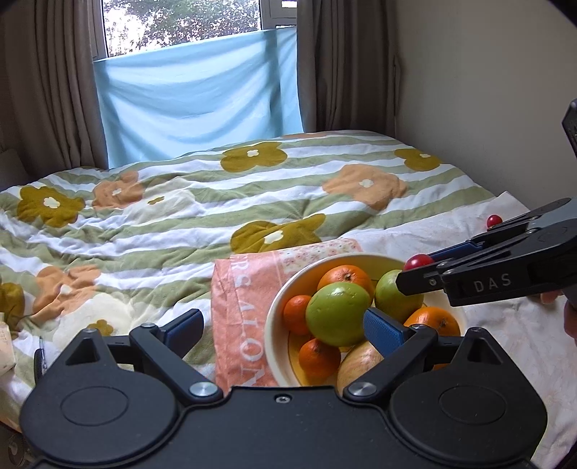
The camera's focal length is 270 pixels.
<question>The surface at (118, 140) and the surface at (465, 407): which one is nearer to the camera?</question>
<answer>the surface at (465, 407)</answer>
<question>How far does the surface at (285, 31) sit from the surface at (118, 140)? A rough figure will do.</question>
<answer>roughly 110cm</answer>
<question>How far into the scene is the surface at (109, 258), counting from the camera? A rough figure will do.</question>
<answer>roughly 67cm</answer>
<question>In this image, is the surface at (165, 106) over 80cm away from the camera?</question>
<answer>yes</answer>
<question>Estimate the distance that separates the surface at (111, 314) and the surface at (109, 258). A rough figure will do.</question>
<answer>roughly 25cm</answer>
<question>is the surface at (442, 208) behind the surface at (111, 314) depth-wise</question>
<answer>yes</answer>
